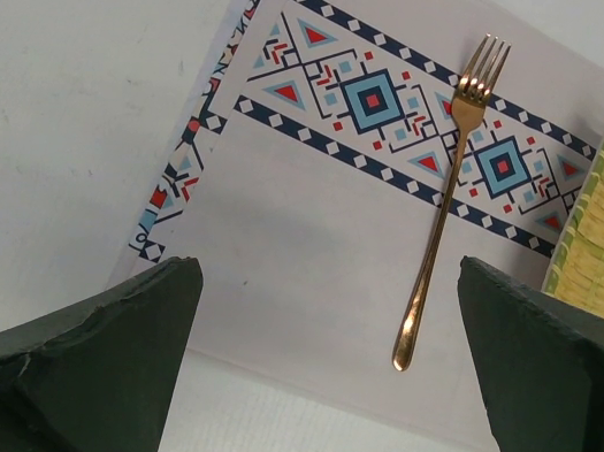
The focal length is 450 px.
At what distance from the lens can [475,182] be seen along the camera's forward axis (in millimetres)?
283

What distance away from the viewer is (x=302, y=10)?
0.881 feet

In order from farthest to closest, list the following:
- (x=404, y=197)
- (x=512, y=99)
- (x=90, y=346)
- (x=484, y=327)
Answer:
(x=512, y=99)
(x=404, y=197)
(x=484, y=327)
(x=90, y=346)

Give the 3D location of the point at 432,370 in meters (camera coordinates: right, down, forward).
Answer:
(0.078, 0.087, 0.269)

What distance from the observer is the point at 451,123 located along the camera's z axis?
0.28 m

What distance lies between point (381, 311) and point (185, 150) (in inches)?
5.68

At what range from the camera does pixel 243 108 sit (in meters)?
0.26

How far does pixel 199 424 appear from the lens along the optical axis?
0.791ft

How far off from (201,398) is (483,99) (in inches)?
9.72

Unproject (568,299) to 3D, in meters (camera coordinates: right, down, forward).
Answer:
(0.169, 0.047, 0.277)

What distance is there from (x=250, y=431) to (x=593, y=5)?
372 mm

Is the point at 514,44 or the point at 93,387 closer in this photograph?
the point at 93,387

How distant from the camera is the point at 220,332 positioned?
24.6 centimetres

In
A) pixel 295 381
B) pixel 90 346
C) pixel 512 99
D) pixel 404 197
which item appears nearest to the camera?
pixel 90 346

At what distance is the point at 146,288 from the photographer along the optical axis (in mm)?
114

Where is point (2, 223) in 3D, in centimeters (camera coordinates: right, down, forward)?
(-14.8, -0.1, 23.0)

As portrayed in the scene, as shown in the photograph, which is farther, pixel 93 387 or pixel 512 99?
pixel 512 99

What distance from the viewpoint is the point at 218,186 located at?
0.824ft

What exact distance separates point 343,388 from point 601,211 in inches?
7.71

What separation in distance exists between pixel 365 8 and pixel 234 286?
0.618 feet

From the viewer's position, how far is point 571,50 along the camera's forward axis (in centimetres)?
30.8

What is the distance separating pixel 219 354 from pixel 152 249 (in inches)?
2.62

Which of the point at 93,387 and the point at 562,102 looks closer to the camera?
the point at 93,387
